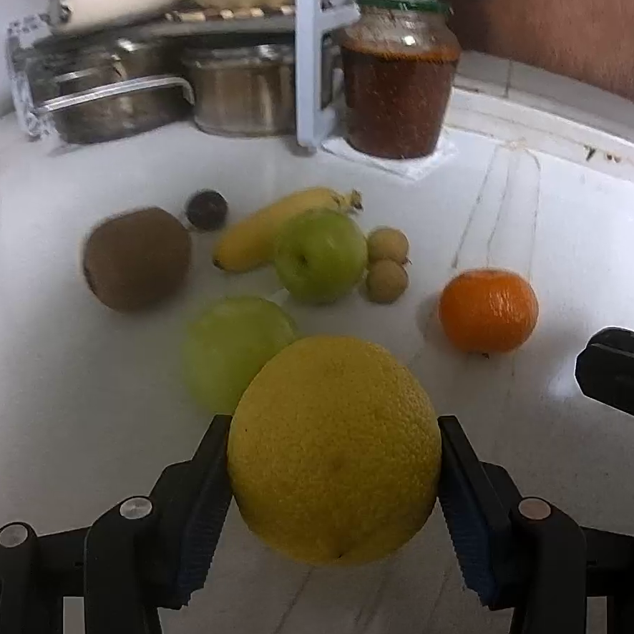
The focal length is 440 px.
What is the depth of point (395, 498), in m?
0.085
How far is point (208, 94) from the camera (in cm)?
38.0
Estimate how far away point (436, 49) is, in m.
0.301
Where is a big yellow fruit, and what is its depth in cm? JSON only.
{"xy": [334, 450], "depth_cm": 8.7}
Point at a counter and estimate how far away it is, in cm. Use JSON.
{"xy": [590, 228], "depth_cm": 31.2}
